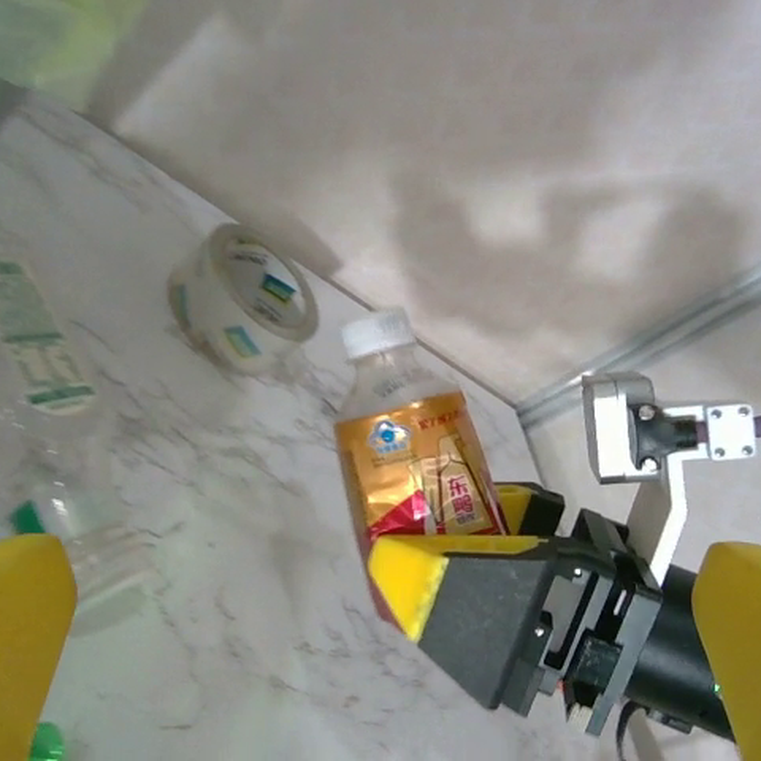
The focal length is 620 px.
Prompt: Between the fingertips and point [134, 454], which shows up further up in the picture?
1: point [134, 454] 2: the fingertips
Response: 1: point [134, 454]

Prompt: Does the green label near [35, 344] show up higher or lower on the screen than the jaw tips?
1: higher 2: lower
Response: 1: higher

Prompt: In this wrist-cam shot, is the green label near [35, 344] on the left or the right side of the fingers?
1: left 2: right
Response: 1: left

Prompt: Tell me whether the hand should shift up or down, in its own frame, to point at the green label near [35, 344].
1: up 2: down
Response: 2: down

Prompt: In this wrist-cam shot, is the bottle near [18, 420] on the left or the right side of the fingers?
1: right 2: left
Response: 2: left

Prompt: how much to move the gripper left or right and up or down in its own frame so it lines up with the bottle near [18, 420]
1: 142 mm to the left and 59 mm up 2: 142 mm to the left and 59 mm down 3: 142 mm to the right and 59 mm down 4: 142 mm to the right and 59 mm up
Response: 2: 142 mm to the left and 59 mm down

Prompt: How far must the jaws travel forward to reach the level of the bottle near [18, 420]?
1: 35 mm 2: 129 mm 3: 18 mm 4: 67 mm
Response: 2: 129 mm

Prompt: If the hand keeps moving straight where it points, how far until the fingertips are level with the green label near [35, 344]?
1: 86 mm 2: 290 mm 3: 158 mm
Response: 3: 158 mm

